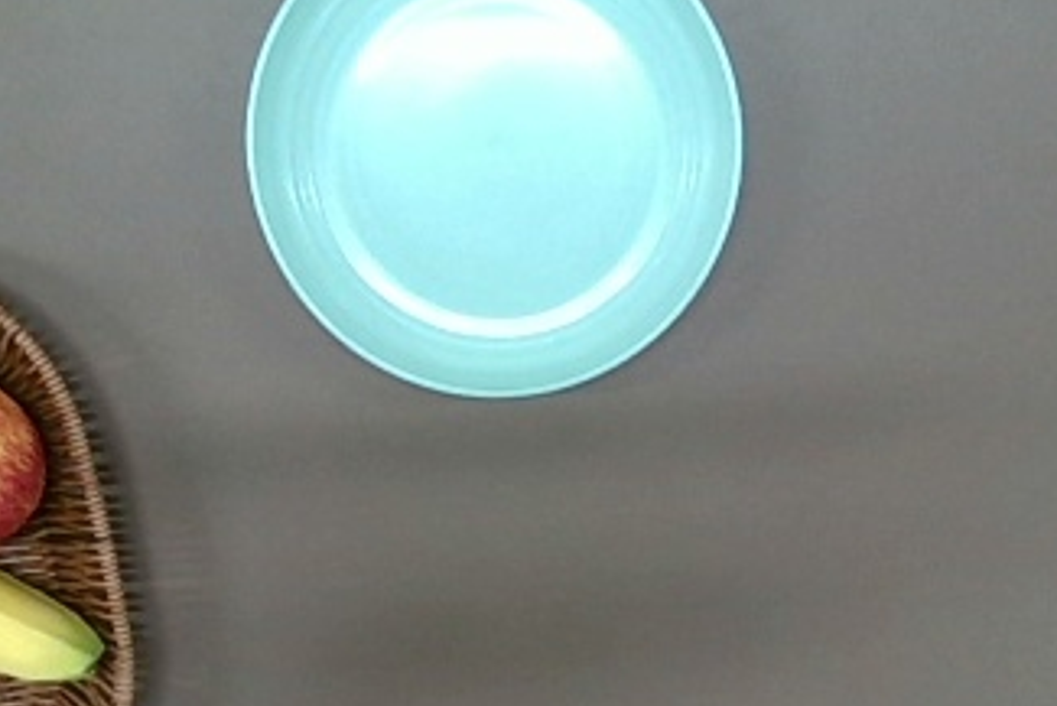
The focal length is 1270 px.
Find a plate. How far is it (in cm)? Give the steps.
Location: (495, 128)
Edges: (248, 141), (739, 141)
Span in the image = 739 - 248 = 491 px
Actual span ≈ 19.8 cm
Distance = focal length · actual span / span in the image = 1270 · 19.8 / 491 = 51.2 cm
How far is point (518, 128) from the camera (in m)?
0.521
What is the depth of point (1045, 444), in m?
0.556
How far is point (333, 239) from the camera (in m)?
0.526
